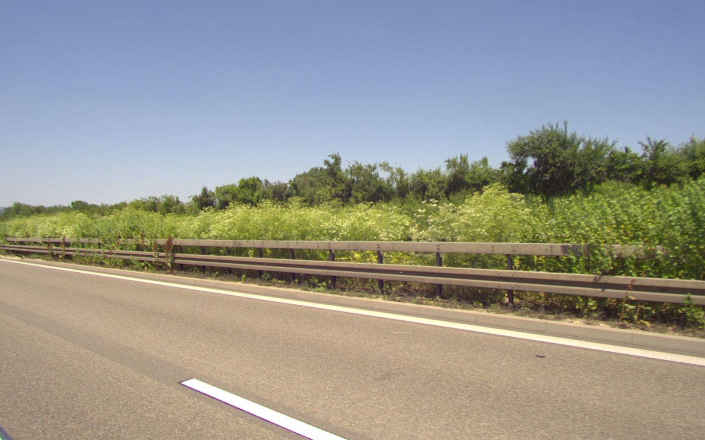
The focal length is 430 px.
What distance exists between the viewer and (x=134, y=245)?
15.3 m

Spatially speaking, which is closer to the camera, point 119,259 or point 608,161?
point 119,259

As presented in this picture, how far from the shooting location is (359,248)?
8.92m

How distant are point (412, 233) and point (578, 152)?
25834 mm

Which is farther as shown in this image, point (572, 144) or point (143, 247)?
point (572, 144)

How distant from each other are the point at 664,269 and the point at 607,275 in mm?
659

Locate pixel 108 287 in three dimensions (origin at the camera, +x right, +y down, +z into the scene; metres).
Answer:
(-6.79, 1.82, 11.56)

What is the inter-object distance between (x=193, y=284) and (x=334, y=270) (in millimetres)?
4657

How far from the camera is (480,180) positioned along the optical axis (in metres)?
34.3

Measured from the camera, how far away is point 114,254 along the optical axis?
15.7 m

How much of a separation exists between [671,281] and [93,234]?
19253 mm

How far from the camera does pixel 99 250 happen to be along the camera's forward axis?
58.2 ft

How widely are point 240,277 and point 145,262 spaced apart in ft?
16.7

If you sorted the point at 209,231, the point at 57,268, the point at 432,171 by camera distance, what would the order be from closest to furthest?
the point at 209,231 < the point at 57,268 < the point at 432,171

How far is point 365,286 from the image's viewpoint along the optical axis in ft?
33.0

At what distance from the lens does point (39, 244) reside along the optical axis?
2308cm

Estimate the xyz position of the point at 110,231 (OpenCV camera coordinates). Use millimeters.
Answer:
(-9350, 445, 16091)

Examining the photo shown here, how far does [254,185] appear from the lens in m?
51.4

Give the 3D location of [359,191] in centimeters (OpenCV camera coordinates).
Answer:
(64, -263, 4090)

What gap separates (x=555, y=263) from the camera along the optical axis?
699cm

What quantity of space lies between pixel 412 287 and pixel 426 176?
29.2 m

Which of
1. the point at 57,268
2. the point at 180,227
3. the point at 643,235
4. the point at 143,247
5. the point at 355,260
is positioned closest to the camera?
the point at 643,235

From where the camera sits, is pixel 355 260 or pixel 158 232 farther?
pixel 158 232
